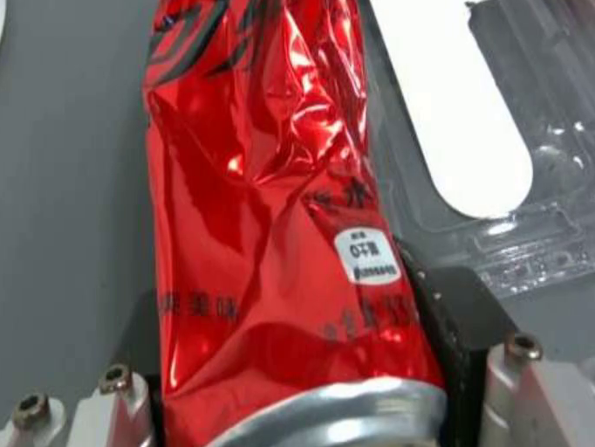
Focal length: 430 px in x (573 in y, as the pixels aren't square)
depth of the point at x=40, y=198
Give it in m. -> 0.164 m.
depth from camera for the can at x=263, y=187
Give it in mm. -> 102 mm.
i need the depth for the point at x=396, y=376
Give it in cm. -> 7.9 cm.
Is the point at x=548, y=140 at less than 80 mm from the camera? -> Nope.
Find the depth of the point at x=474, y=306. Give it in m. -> 0.094 m.
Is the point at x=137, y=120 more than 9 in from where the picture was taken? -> Nope.
